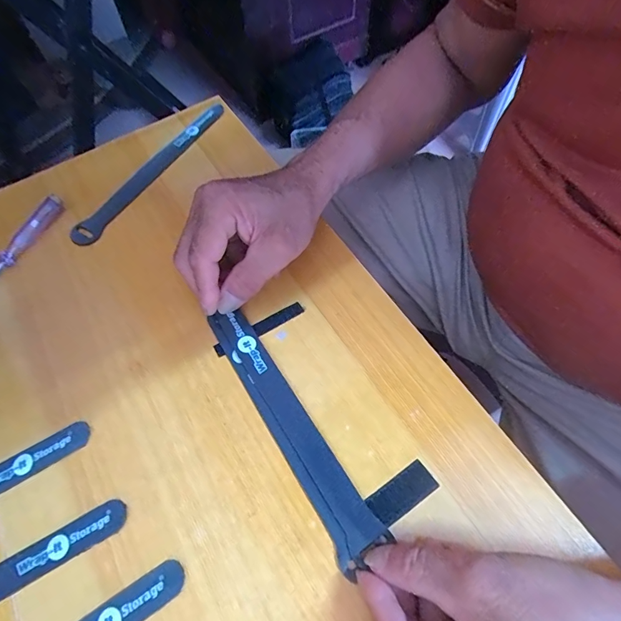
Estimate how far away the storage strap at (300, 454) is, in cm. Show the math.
Edges: (229, 314), (364, 567)
Actual size: about 18.8 cm
Size in pixels = sqrt((364 - 229)^2 + (567 - 314)^2) = 287 px
Focal length: about 410 px
Depth = focal length * actual size / size in pixels = 410 * 18.8 / 287 = 26.9 cm
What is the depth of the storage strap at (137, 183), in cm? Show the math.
Edges: (74, 243), (223, 109)
Actual size: about 18.7 cm
Size in pixels = sqrt((223 - 74)^2 + (243 - 109)^2) = 200 px
Depth = focal length * actual size / size in pixels = 410 * 18.7 / 200 = 38.3 cm
